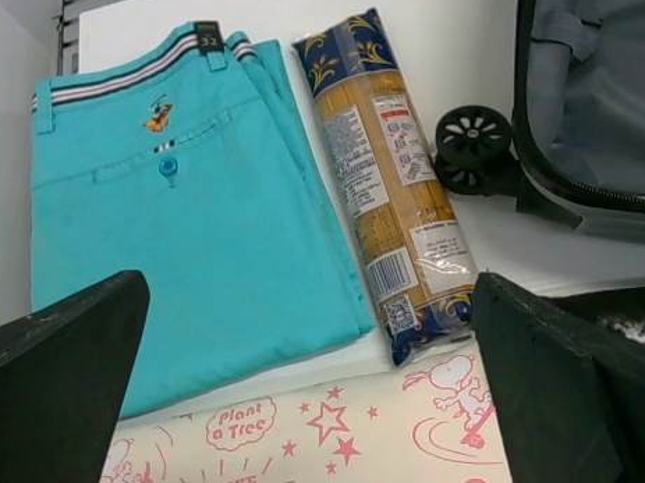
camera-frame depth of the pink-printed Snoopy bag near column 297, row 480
0.323 m

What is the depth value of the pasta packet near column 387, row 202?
0.388 m

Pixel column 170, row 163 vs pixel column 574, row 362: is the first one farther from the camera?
Yep

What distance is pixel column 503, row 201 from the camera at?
0.400 m

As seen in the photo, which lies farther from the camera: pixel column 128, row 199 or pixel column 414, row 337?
Pixel column 128, row 199

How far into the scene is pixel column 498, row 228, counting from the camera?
0.393 m

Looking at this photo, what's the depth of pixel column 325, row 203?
0.413 m

